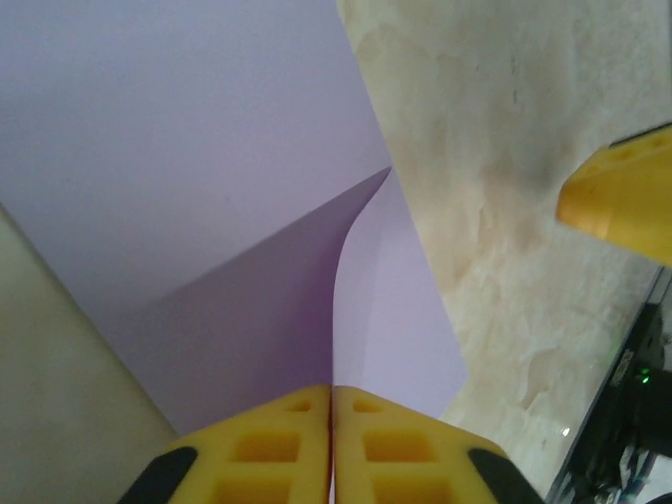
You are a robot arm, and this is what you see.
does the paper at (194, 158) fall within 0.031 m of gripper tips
no
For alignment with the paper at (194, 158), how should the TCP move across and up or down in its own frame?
0.032 m left; 0.051 m up
